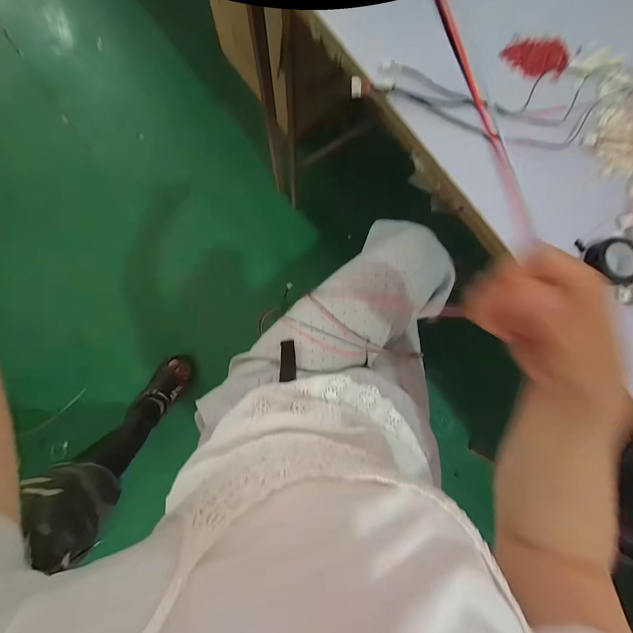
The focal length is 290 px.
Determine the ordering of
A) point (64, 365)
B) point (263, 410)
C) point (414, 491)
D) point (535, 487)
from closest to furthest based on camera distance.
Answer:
point (414, 491) → point (535, 487) → point (263, 410) → point (64, 365)

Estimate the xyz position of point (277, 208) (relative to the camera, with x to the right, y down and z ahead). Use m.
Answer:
(-0.152, -0.424, 1.144)

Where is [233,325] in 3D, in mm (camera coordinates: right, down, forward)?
(-321, 35, 1126)

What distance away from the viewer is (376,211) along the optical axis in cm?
113.0

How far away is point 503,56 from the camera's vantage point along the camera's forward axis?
1.383 ft

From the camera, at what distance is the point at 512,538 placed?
302 millimetres

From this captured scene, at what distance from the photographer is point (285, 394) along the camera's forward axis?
0.397 m

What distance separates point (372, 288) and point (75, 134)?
4.625ft

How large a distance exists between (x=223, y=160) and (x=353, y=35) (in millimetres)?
632

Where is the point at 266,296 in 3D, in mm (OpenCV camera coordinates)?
(-198, -79, 1156)

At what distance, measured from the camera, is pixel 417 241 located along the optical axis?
0.478m

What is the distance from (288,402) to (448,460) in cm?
93.7

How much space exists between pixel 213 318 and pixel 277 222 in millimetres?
447

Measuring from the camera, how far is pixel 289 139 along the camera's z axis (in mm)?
844

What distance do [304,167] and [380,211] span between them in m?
0.338

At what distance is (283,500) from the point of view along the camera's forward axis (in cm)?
19.9

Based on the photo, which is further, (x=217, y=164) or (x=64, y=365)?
(x=64, y=365)

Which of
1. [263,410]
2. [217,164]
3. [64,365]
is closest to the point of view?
[263,410]

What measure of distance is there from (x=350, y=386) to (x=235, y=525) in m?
0.270

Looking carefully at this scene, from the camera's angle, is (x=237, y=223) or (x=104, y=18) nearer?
(x=237, y=223)

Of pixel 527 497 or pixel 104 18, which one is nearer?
pixel 527 497

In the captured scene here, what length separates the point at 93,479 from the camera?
599 mm

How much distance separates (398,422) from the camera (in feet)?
1.391
